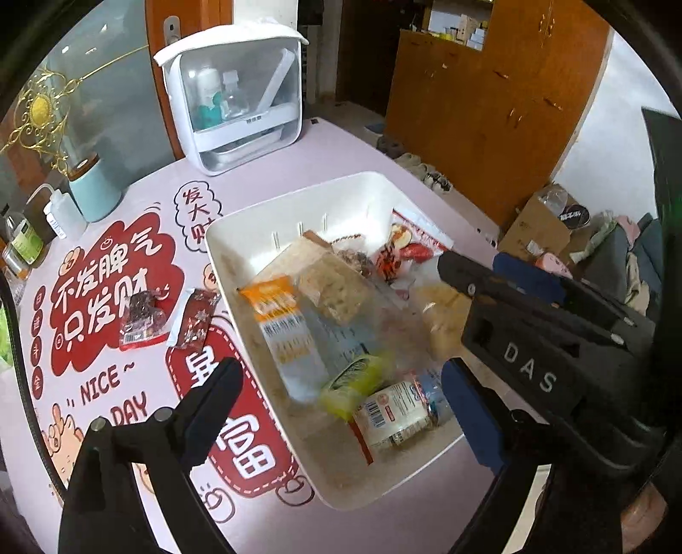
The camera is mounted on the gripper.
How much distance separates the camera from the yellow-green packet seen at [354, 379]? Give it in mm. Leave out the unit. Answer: 227
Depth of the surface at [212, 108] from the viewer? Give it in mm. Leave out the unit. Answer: 366
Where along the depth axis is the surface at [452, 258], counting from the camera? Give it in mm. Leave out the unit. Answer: 131
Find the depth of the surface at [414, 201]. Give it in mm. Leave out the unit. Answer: 453
